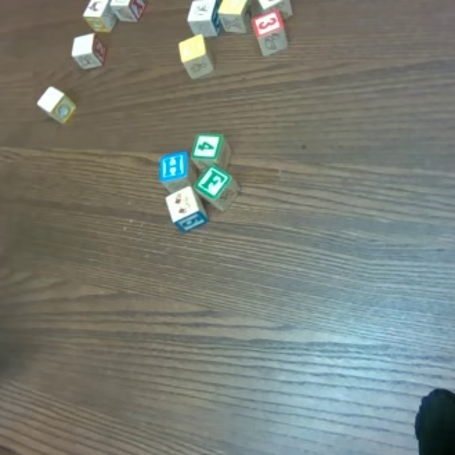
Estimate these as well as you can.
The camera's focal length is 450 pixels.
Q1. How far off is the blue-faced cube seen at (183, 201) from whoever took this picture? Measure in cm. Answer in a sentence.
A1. Seen from the camera, the blue-faced cube seen at (183, 201) lies at a depth of 44.8 cm.

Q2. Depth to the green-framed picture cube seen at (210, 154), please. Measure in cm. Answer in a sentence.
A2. Along the camera's viewing axis, the green-framed picture cube seen at (210, 154) is 45.4 cm out.

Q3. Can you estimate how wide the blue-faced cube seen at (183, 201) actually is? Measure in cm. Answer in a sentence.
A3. The width across the blue-faced cube seen at (183, 201) works out to 3.3 cm.

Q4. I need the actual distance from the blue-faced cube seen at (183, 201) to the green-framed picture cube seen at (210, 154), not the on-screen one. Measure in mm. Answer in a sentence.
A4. The distance separating the blue-faced cube seen at (183, 201) and the green-framed picture cube seen at (210, 154) is roughly 56 mm.

